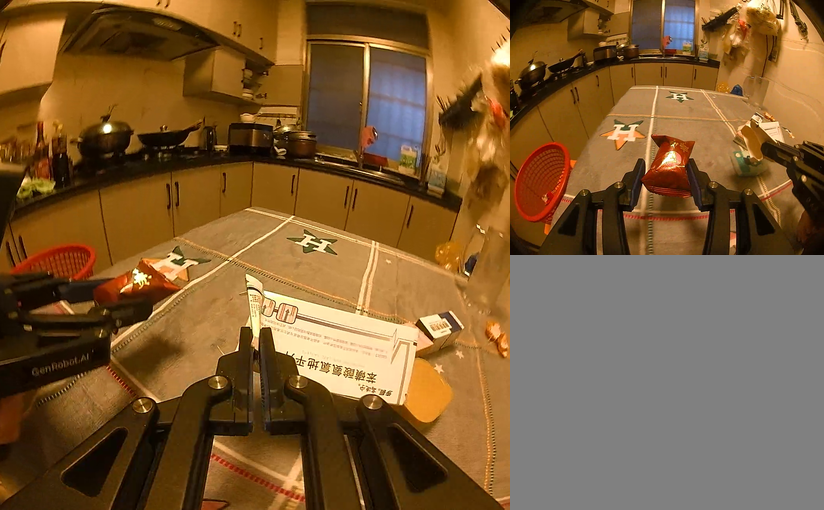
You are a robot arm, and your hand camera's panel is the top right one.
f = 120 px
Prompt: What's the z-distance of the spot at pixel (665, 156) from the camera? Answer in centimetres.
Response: 10.4 centimetres

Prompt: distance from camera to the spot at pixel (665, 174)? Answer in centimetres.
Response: 9.5 centimetres

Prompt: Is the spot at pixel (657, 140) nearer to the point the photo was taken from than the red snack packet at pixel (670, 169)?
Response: no

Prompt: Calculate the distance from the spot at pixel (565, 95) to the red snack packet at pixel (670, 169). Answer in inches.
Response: 38.7 inches

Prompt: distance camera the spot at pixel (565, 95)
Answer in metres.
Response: 0.649 metres

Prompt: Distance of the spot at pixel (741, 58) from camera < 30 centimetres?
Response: no

